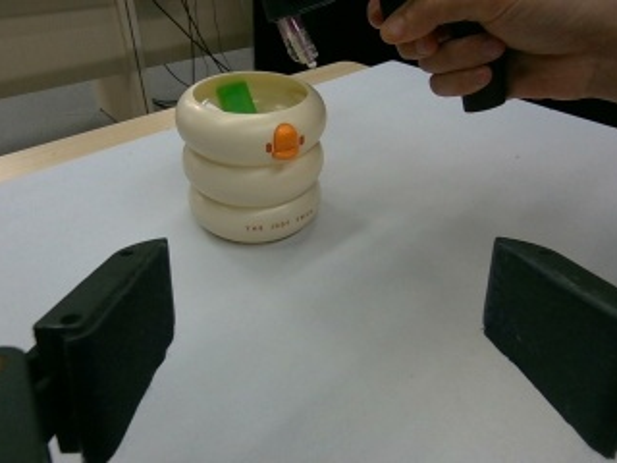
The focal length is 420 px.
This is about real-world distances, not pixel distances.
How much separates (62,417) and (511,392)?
223 millimetres

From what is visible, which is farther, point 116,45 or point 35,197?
point 116,45

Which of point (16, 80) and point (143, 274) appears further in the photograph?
point (16, 80)

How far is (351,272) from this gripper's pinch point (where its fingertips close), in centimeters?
17.9

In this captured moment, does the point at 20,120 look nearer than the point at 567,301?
No

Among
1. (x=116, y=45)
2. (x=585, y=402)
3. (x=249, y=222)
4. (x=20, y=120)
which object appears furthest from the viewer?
(x=20, y=120)

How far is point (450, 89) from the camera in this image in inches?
9.75

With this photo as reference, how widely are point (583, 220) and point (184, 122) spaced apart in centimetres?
32.3

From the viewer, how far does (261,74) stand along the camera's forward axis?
309mm

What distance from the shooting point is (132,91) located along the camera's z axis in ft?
5.652

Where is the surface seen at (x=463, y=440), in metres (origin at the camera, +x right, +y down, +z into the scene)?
(0.074, 0.100, 0.201)

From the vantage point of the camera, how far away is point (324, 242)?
31.3 centimetres

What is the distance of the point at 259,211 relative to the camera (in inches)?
11.18

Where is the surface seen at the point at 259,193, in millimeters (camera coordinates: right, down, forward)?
(-32, -25, 272)

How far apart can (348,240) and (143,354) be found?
24.4 centimetres

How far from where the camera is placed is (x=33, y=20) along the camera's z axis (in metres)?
1.334

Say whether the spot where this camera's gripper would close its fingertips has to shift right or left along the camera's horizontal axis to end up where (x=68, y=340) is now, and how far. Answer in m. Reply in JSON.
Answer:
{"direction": "left", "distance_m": 0.043}

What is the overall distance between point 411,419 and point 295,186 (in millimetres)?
156

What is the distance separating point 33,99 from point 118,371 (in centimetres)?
266.6

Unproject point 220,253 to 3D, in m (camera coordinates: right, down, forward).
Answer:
(-0.063, 0.016, 0.297)

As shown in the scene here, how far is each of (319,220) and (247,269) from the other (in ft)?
0.251

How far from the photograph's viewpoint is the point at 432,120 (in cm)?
49.5

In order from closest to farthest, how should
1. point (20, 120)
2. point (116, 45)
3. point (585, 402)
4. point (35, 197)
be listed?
1. point (585, 402)
2. point (35, 197)
3. point (116, 45)
4. point (20, 120)

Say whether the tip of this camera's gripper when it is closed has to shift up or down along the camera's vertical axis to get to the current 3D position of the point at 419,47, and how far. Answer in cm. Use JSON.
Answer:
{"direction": "up", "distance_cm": 11.0}

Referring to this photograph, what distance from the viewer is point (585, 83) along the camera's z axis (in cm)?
23.2

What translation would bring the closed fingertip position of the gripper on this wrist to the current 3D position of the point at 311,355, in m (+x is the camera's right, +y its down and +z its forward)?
(-0.006, 0.063, 0.122)

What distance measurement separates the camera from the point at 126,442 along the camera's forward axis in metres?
0.191
